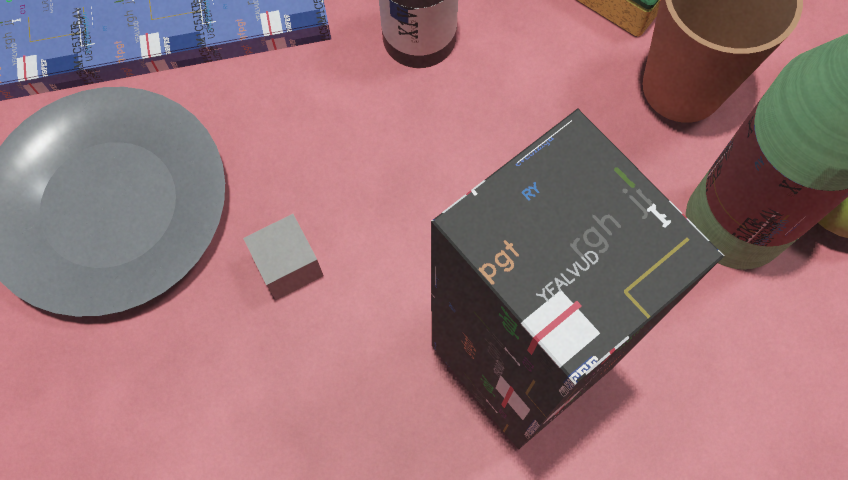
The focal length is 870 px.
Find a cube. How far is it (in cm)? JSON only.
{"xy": [283, 256], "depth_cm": 46.7}
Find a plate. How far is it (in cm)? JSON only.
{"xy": [106, 200], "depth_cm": 50.8}
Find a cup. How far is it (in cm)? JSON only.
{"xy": [704, 67], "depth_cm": 45.4}
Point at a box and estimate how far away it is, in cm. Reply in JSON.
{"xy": [556, 274], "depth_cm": 29.0}
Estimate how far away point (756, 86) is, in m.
0.53
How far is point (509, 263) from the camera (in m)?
0.29
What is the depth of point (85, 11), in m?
0.54
